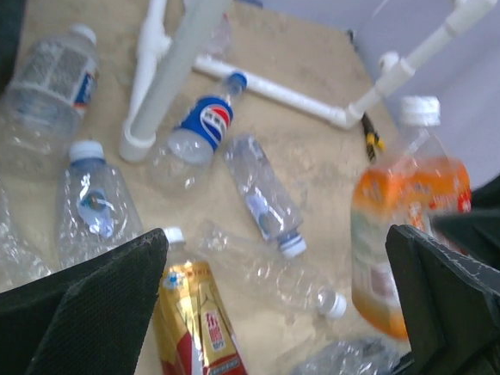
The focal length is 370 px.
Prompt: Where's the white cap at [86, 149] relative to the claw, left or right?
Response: Left.

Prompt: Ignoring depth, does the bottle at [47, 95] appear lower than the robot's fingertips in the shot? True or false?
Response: False.

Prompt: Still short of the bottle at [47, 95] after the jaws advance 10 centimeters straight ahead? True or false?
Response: True.

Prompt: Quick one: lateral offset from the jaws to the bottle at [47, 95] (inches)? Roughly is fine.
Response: Left 9 inches.

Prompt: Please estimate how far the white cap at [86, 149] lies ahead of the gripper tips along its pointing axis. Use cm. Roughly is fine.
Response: 19 centimeters.

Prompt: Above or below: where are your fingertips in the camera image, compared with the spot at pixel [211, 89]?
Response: Below.

